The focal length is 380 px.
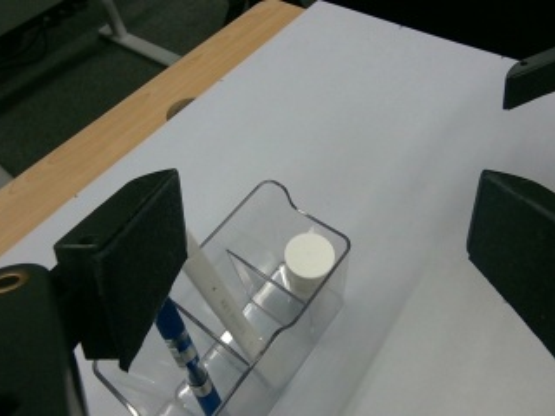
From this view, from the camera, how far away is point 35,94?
1.605 m

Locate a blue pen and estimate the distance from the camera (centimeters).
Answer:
(184, 345), 19.0 centimeters

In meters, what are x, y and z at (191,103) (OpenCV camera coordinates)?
(-0.095, -0.117, 0.424)

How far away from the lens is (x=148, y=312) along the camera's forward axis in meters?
0.084

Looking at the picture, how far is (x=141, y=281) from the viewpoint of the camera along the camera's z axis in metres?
0.081

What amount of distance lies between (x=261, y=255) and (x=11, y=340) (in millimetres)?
202

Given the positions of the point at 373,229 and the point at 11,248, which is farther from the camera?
the point at 11,248

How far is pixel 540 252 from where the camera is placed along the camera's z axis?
7.5 cm

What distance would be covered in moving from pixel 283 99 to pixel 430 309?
262mm

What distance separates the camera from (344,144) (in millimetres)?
364

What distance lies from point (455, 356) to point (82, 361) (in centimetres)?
26.2

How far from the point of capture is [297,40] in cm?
46.8

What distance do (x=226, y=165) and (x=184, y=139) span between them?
6.1cm

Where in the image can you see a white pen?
[219,290]

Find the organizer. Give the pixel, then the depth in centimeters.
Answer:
[280,191], 21.9 centimeters

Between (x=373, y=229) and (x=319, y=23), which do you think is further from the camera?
(x=319, y=23)

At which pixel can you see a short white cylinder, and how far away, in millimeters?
(307, 255), 205 millimeters

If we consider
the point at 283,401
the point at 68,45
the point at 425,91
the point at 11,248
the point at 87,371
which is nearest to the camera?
the point at 283,401

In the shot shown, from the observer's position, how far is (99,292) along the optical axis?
0.069m

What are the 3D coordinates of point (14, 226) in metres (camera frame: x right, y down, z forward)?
(-0.255, 0.018, 0.380)

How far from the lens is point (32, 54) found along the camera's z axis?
1.779m
